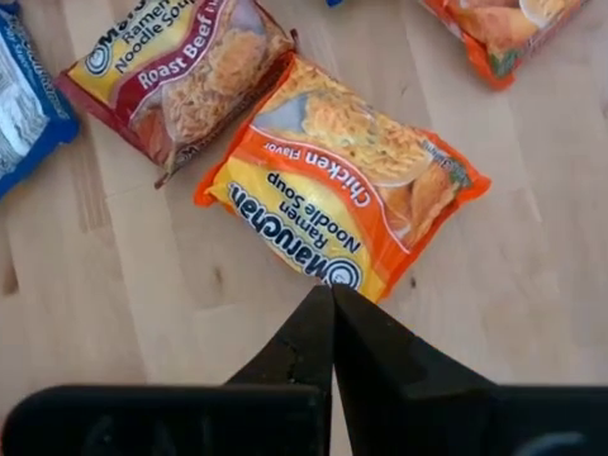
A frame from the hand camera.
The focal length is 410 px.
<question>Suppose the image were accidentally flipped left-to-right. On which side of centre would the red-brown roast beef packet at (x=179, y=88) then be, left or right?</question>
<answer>right</answer>
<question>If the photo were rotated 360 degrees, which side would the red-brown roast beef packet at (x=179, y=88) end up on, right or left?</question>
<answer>left</answer>
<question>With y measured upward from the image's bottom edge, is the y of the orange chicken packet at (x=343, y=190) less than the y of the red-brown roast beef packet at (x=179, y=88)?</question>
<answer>yes</answer>
